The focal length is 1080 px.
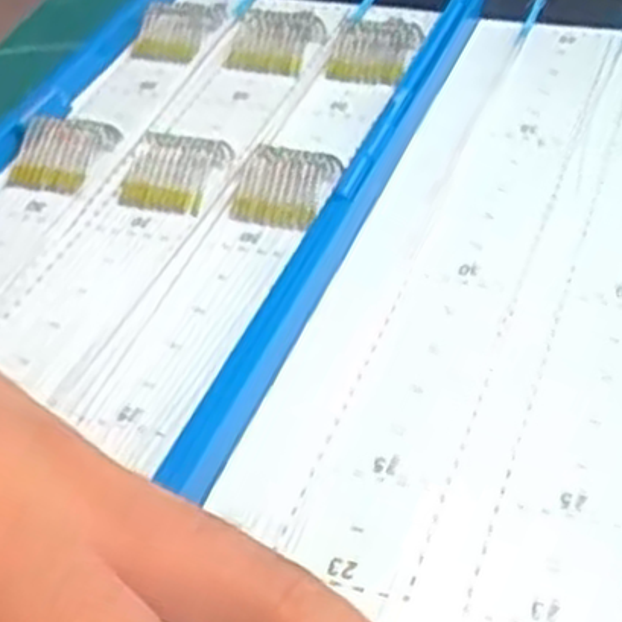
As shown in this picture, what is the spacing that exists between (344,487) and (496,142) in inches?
3.99

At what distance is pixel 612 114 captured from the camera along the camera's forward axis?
9.58 inches

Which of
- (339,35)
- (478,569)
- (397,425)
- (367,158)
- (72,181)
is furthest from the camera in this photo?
(339,35)

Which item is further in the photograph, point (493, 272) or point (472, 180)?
point (472, 180)

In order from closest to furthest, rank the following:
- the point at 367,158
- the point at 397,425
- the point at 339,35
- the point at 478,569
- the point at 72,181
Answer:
the point at 478,569 → the point at 397,425 → the point at 367,158 → the point at 72,181 → the point at 339,35

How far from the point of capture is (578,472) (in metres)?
0.164

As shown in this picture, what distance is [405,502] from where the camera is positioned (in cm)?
16.8

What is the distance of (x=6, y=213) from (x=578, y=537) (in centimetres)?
14.6

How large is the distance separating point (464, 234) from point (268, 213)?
1.64 inches

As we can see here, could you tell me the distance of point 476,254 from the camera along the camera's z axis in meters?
0.209

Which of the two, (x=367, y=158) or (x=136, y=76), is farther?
(x=136, y=76)

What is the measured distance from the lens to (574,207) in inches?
8.59

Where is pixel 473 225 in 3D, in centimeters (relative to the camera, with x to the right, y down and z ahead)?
(3.3, -1.7, 21.6)

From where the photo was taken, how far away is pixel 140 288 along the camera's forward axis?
8.61 inches

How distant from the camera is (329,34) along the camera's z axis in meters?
0.283

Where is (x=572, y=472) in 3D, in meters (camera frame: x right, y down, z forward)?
(0.041, 0.025, 0.164)

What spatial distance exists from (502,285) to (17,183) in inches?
4.49

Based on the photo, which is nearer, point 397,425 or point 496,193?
point 397,425

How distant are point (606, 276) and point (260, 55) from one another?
120 millimetres

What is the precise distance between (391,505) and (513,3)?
0.544ft

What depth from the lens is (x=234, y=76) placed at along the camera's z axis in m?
0.275

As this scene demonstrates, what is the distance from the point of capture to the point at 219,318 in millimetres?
210

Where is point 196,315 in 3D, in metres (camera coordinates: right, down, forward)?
(-0.021, 0.001, 0.209)
